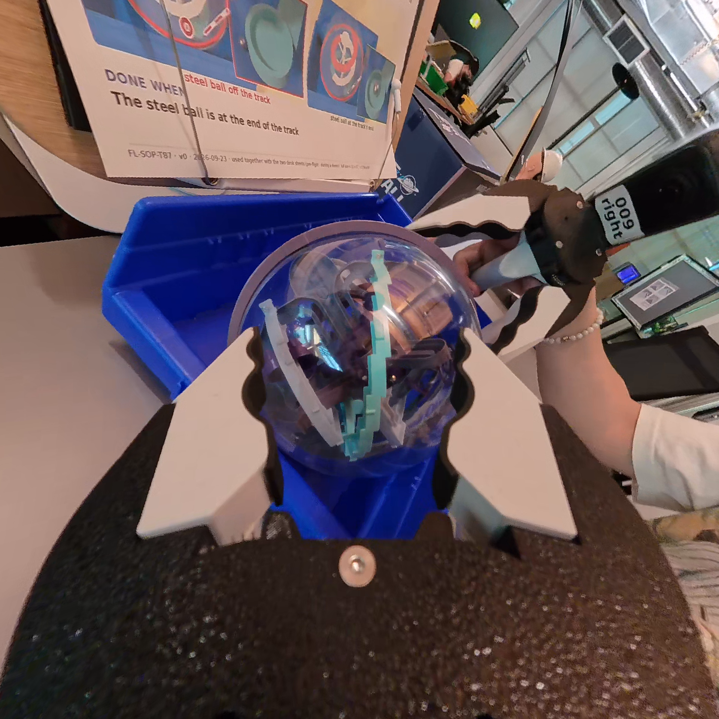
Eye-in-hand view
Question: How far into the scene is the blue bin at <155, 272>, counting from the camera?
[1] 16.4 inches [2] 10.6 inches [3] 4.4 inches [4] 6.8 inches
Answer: 4

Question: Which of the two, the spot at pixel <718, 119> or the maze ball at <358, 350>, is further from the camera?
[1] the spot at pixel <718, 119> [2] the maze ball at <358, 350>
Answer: 1

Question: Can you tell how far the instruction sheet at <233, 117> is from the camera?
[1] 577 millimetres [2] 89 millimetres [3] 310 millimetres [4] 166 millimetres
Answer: 4

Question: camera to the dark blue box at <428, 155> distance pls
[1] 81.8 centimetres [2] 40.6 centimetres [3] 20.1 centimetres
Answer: 2

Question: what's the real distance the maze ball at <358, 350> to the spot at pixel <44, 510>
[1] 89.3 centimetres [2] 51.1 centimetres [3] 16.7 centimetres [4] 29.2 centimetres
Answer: 3

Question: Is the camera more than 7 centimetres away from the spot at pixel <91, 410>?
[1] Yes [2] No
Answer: 1

